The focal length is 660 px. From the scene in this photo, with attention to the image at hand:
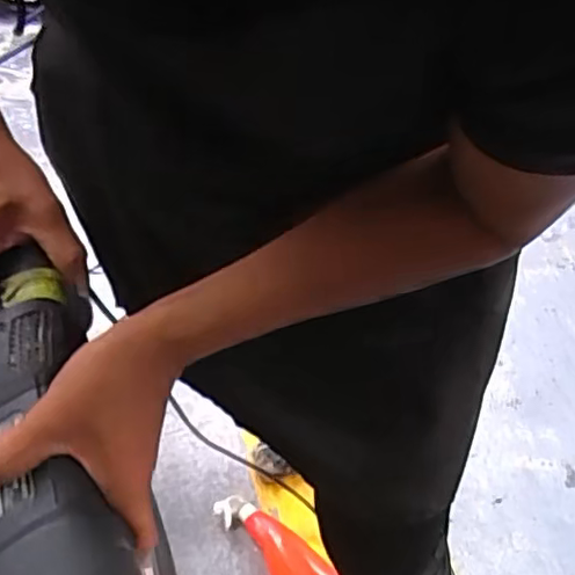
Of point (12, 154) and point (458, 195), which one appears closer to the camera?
point (458, 195)

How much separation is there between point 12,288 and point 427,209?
0.270 m

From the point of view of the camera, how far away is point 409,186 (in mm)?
408

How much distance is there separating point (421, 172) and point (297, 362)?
9.86 inches

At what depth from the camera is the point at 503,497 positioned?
1.291m

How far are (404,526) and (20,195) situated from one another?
0.432m

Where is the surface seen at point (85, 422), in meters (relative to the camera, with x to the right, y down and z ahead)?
(-0.107, 0.075, 0.376)

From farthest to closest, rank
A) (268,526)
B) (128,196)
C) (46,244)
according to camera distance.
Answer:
(268,526) > (128,196) > (46,244)

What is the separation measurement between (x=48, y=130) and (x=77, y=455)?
319 millimetres

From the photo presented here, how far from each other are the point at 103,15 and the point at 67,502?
1.049 feet

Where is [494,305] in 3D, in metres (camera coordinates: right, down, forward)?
(0.171, 0.015, 0.531)

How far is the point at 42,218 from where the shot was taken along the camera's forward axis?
0.474 metres

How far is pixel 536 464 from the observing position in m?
1.332

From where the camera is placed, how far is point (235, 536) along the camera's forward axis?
1311 mm

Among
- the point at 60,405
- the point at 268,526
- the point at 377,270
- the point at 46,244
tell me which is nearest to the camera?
the point at 60,405

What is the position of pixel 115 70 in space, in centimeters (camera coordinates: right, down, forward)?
(-11.3, -14.6, 49.8)

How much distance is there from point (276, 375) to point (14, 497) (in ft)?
0.933

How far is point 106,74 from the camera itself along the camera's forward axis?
1.649 feet

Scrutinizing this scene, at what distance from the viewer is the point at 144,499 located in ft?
1.302

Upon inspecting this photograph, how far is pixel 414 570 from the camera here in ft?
2.144

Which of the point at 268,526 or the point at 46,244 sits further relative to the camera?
the point at 268,526

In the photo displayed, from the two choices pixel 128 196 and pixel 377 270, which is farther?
pixel 128 196

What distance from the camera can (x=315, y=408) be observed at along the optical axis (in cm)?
59.5
